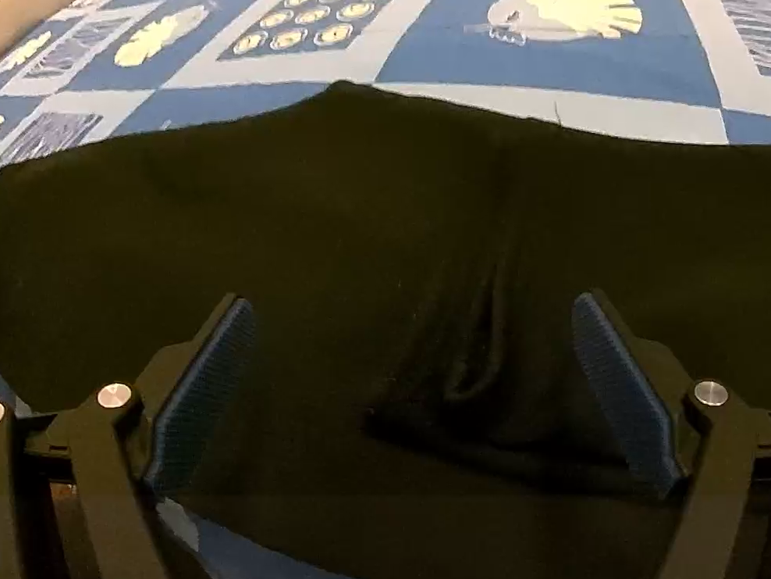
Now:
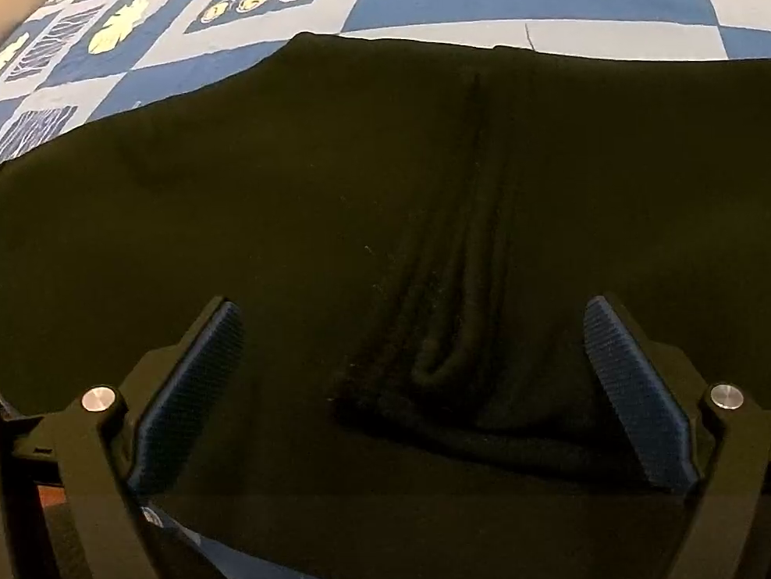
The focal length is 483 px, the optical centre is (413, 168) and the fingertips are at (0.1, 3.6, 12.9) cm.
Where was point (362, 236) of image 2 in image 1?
[394, 272]
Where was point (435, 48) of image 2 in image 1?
[467, 111]
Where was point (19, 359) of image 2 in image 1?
[31, 355]
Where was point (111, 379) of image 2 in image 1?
[126, 375]
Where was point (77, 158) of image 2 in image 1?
[103, 169]
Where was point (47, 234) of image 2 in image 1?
[73, 239]
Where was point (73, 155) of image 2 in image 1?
[99, 166]
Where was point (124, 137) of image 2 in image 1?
[152, 155]
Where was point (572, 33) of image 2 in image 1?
[590, 107]
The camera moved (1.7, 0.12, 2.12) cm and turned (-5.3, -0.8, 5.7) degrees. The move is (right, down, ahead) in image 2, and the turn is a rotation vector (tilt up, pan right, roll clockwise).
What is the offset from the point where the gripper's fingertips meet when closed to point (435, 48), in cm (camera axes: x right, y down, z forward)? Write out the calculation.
Match in image 1: (467, 111)
Lens distortion: small
Without the rotation = (467, 111) rotated by (5.3, 0.8, -5.7) degrees = (466, 59)
Shift in x = 466 - 435 = 31 px
Pixels from centre = 466 - 413 = 53 px
Depth = (focal length * move right - pixels from centre * move ahead) / shift = (483 * 1.7 - 53 * 2.12) / 31 = (821.1 - 112.36) / 31 = 708.74 / 31 = 22.9 cm
Right of the camera = (x - centre x) * depth / focal length = (435 - 413) * 22.9 / 483 = 1.0 cm
Down from the camera = (y - centre y) * depth / focal length = (48 - 168) * 22.9 / 483 = -5.7 cm
From the fingertips = (right, down, depth) - fingertips = (1.0, -5.7, 22.9) - (0.1, 3.6, 12.9) = (0.9, -9.3, 10.0) cm
Between the fingers? no
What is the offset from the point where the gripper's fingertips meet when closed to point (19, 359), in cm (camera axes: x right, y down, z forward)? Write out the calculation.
Match in image 1: (31, 355)
Lens distortion: too large to triangulate
Depth ~ 15.2 cm
Right of the camera ~ -18.1 cm
Down from the camera ~ 8.8 cm
From the fingertips = (right, down, depth) - fingertips = (-18.1, 8.8, 15.2) - (0.1, 3.6, 12.9) = (-18.2, 5.2, 2.3) cm
Between the fingers? no
